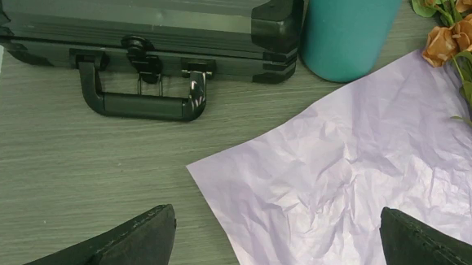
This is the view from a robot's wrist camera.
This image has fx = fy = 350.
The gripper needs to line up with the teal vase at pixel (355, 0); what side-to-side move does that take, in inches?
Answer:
2.8 inches right
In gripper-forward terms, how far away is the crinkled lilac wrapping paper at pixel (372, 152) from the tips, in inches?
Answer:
7.5 inches
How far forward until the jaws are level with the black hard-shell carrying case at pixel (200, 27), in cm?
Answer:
24.1 centimetres
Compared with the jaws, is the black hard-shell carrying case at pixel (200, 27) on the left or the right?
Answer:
left
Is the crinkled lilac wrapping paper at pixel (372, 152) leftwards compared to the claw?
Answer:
nope
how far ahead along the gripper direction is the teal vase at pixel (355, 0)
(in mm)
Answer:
243 millimetres
